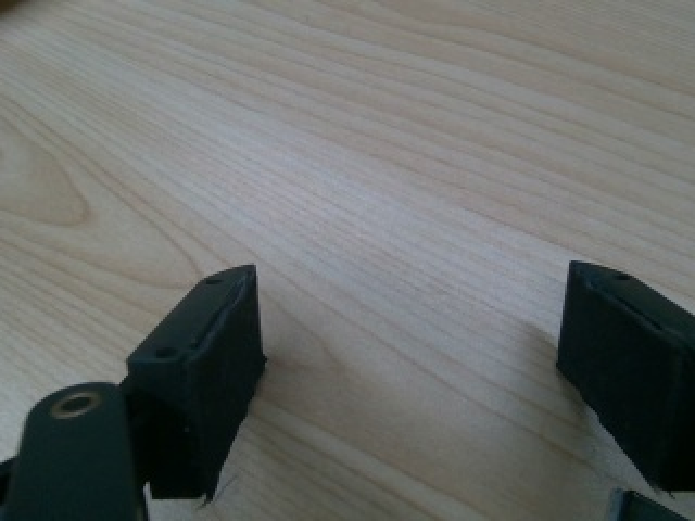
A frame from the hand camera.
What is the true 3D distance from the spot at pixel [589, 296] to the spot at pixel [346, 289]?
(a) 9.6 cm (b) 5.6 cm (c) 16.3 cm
b
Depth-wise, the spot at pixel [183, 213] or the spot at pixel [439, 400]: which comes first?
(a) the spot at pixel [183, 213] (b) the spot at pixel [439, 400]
b
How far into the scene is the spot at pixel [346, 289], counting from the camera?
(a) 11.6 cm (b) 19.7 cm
a
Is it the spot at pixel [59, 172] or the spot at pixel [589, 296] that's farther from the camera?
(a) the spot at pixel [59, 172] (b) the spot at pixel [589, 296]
a
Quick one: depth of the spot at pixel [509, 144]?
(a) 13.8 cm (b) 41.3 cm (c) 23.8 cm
a
